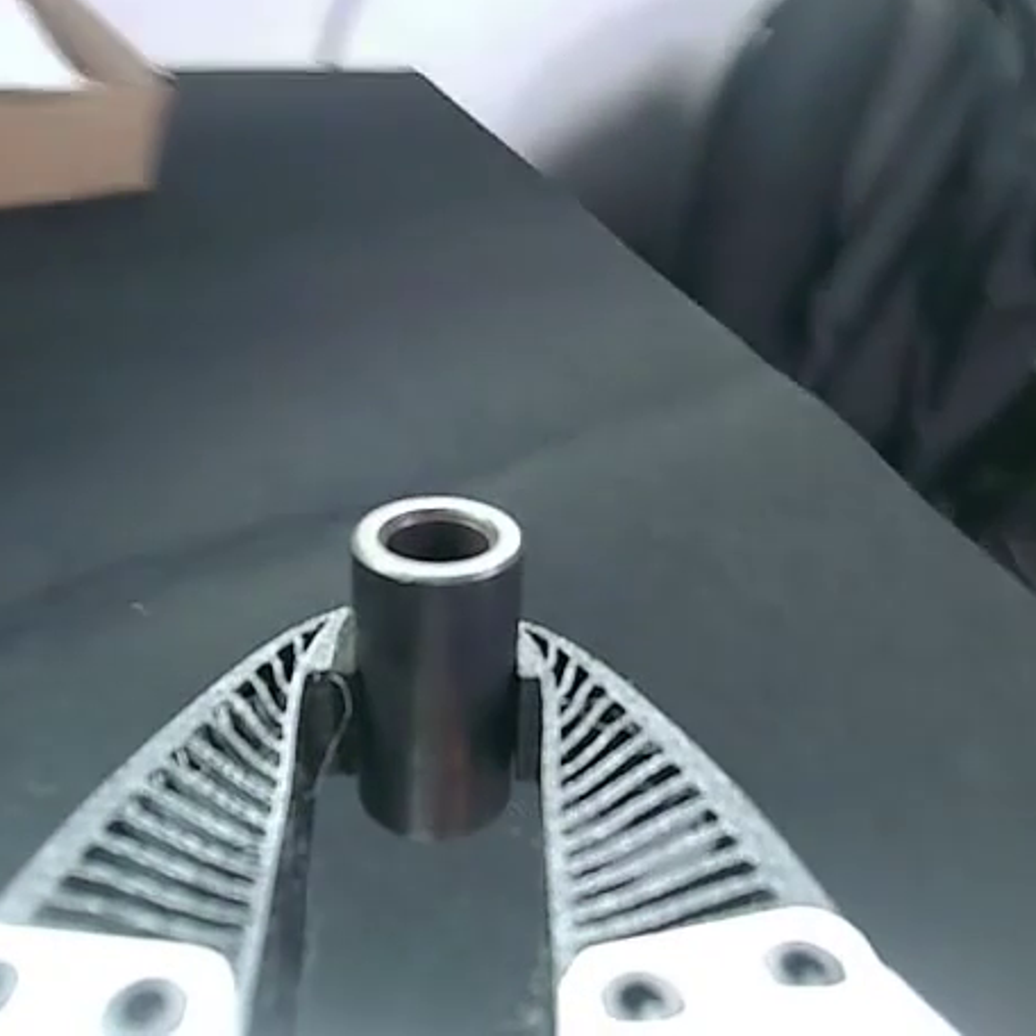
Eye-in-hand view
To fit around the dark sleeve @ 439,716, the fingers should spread 2 cm.
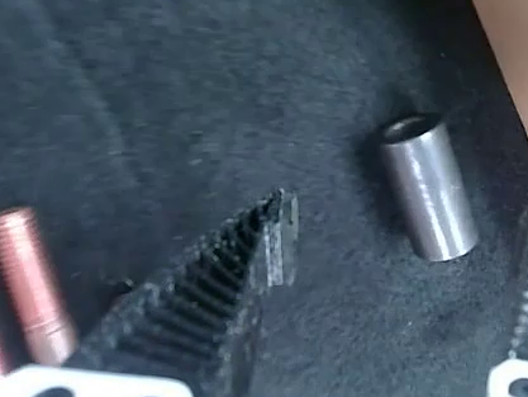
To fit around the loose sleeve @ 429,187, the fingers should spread 2 cm.
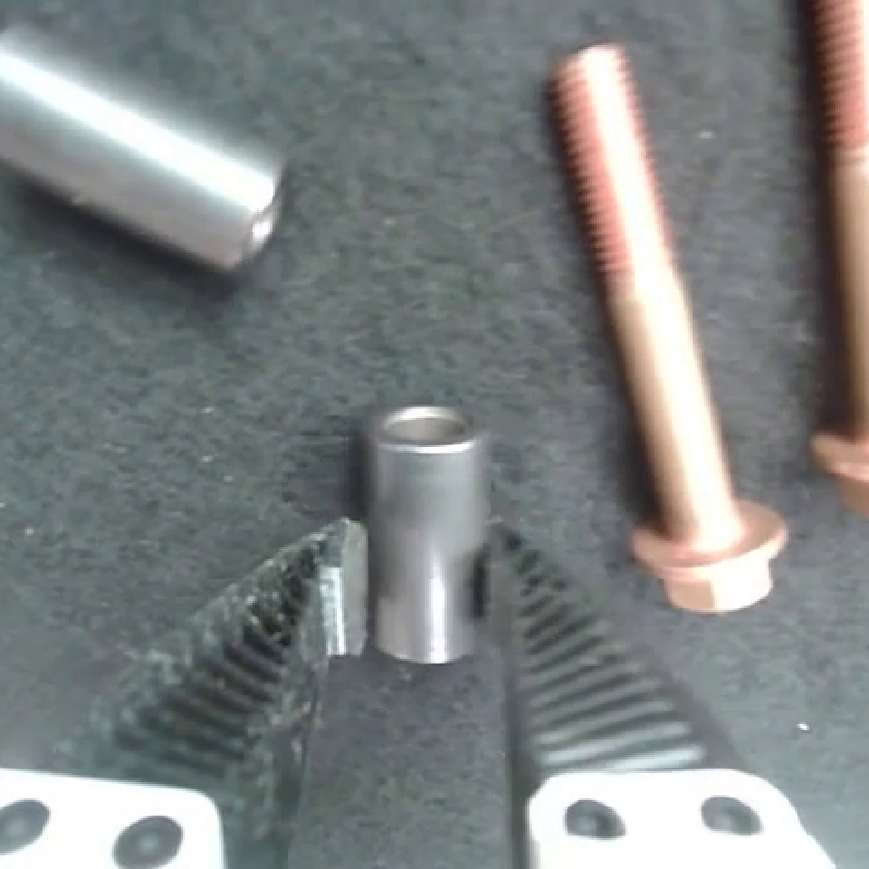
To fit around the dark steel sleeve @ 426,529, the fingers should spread 2 cm.
